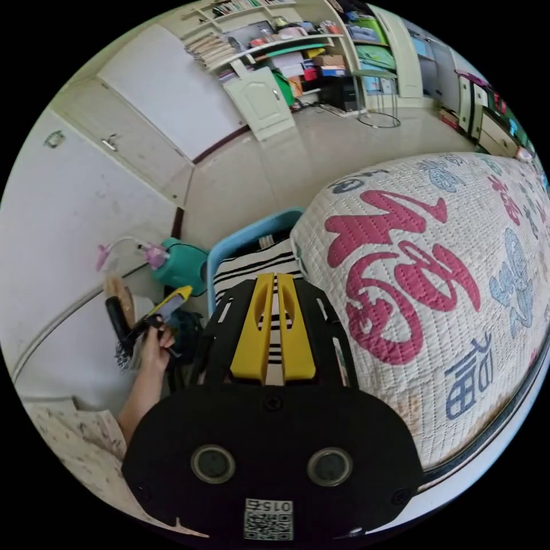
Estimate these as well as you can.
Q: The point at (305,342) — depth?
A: approximately 2.8 inches
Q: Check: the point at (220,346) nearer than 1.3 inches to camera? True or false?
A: false
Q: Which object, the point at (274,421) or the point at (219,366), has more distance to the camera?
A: the point at (219,366)
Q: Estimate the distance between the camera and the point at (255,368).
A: approximately 2.4 inches
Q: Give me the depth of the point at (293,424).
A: approximately 1.5 inches
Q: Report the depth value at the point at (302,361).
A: approximately 2.5 inches
